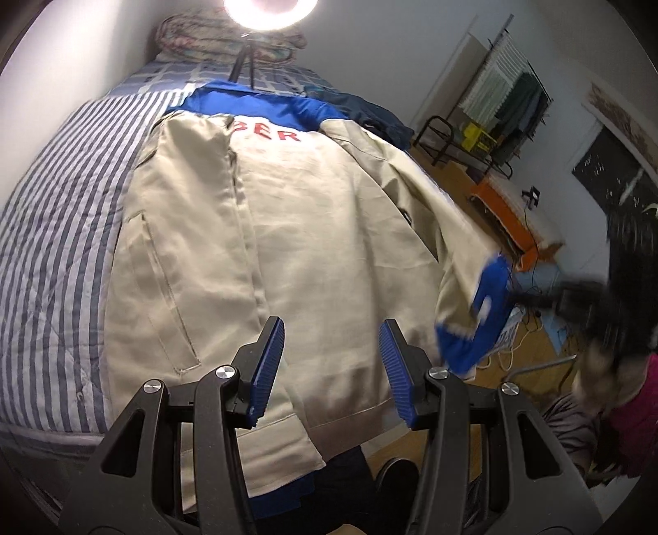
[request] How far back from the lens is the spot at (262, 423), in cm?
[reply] 14.5 centimetres.
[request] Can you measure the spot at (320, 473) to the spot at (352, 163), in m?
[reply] 0.565 metres.
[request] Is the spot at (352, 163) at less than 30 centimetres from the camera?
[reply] No.
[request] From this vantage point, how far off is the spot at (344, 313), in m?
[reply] 0.260 metres.
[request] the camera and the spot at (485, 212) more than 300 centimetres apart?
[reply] No.
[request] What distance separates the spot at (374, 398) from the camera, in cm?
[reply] 21.3 centimetres.
